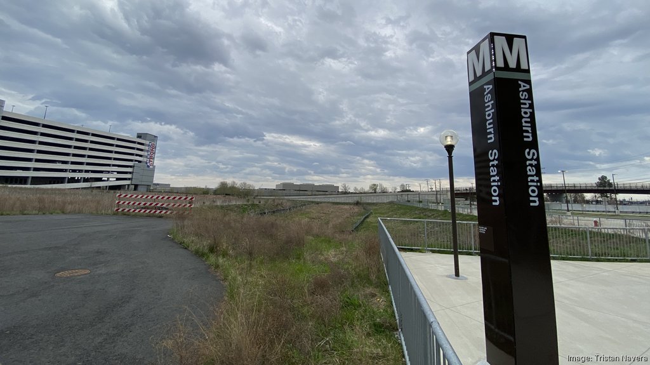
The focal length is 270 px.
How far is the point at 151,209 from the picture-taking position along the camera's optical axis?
2116cm

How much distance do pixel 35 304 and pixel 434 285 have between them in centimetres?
769

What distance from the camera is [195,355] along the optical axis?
3.09 meters

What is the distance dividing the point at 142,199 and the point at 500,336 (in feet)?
79.0

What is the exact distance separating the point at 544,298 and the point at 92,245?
39.7ft

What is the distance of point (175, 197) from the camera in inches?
808

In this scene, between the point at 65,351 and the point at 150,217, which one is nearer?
the point at 65,351

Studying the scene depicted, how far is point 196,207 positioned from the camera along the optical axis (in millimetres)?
20766

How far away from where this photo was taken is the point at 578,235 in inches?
410

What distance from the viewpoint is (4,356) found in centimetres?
321

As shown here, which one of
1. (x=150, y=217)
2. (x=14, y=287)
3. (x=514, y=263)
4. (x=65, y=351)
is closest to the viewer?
(x=514, y=263)

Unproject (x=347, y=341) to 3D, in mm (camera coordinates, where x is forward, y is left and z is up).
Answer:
(3877, -320, -2250)

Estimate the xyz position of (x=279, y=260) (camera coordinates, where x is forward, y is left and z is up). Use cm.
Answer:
(852, 142, -243)

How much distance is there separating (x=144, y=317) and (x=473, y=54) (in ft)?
20.4

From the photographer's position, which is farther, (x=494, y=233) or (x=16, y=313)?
(x=16, y=313)

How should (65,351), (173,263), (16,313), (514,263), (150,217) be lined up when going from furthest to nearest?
(150,217) > (173,263) > (16,313) > (65,351) > (514,263)

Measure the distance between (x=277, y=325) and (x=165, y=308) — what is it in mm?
2485

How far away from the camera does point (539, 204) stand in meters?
2.78

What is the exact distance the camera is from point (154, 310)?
477cm

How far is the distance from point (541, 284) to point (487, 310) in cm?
62

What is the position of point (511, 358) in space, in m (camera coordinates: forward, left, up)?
(2.60, -1.77, -1.67)

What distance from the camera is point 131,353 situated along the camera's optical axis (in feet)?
11.4

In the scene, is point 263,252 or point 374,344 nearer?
point 374,344
